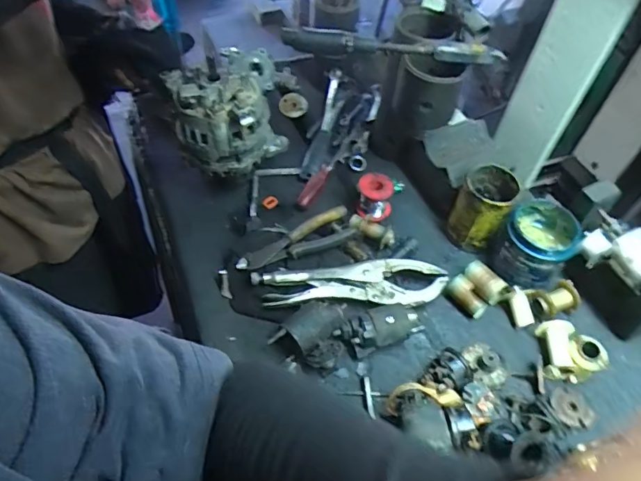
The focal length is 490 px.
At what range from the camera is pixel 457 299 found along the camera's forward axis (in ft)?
2.197

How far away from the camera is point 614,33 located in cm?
74.9

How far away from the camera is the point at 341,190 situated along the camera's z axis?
81.8cm

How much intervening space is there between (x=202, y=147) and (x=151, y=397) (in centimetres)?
54.8

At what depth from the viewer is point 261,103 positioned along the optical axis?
28.97 inches

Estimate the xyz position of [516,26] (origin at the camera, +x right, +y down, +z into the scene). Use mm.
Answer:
(819, -894, 2062)

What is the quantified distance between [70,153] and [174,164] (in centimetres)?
16.3

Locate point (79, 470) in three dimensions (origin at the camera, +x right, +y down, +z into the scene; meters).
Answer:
(-0.103, 0.098, 0.211)

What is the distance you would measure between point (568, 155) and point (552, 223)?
0.616m

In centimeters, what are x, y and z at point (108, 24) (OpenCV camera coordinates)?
(-32.2, -32.7, 75.0)

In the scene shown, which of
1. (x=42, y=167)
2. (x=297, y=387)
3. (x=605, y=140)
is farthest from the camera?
(x=605, y=140)

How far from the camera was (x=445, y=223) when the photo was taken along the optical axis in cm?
76.3

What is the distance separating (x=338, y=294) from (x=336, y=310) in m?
0.031

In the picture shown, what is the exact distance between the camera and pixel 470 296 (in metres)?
0.663

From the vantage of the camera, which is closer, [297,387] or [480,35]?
[297,387]

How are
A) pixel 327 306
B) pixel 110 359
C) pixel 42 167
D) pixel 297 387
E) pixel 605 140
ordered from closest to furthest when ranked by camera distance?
1. pixel 110 359
2. pixel 297 387
3. pixel 327 306
4. pixel 42 167
5. pixel 605 140

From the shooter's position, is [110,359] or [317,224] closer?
[110,359]

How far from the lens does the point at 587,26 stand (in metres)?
0.776

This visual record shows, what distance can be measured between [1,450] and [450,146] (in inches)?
27.67

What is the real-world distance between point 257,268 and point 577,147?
913 millimetres

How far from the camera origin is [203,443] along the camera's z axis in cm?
24.8

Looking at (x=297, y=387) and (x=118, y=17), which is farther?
(x=118, y=17)

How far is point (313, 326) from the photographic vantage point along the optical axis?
621mm
